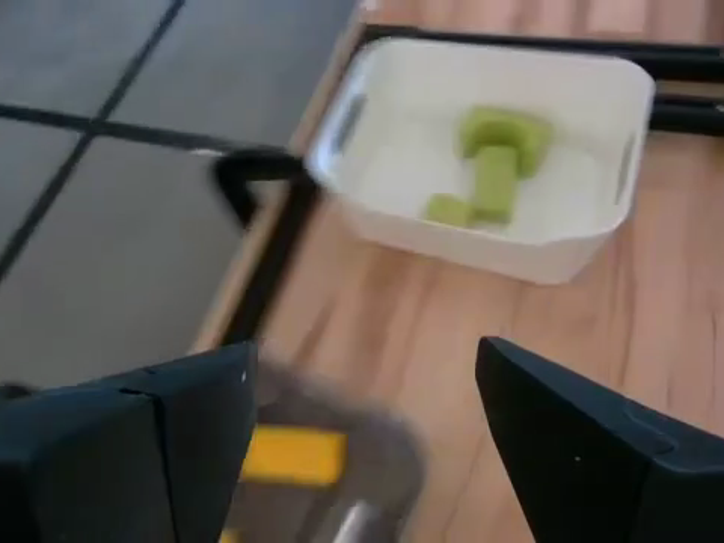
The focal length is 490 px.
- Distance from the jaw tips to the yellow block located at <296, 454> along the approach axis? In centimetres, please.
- 14.9 centimetres
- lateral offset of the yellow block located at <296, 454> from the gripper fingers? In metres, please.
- left: 0.027 metres
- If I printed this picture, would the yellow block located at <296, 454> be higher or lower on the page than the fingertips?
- lower
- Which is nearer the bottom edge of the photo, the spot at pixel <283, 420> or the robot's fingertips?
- the spot at pixel <283, 420>
